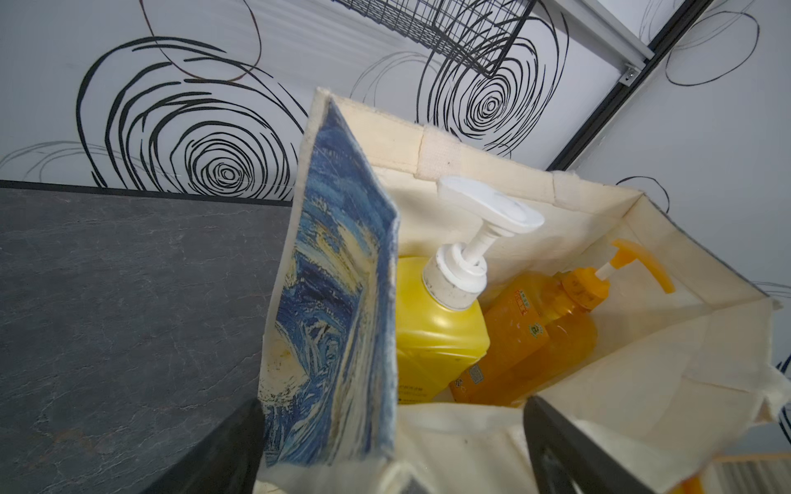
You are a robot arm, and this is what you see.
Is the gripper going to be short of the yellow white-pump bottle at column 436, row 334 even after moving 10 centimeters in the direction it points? no
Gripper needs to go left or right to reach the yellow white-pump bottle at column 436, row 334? Looks like right.
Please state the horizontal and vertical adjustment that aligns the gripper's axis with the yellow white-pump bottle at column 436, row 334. You'd move 25 millimeters to the right and 26 millimeters down.
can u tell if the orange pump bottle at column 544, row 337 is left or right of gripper Looks like right.
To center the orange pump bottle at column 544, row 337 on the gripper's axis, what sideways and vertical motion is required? To line the gripper up with the orange pump bottle at column 544, row 337 in its own frame, it should move 146 millimeters to the right and 102 millimeters down.
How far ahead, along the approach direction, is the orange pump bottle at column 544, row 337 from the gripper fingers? 139 millimeters from the fingertips.
